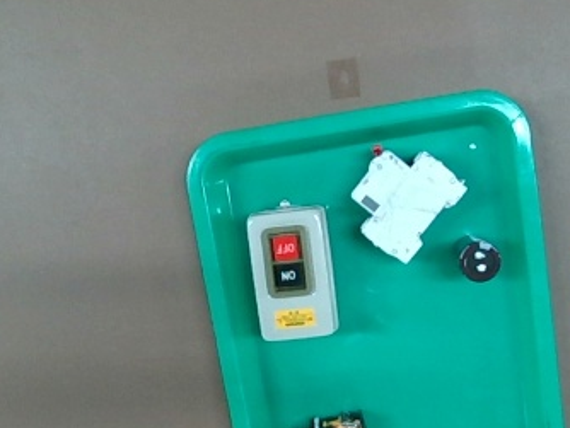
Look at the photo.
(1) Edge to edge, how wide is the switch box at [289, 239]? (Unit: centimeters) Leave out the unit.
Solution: 5.9
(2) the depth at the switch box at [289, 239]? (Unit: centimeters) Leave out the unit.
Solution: 48.7
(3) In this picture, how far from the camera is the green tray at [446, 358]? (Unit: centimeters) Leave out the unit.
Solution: 54.5
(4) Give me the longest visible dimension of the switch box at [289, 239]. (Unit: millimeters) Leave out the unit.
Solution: 99
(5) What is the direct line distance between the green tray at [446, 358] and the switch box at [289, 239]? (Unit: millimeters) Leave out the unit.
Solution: 167
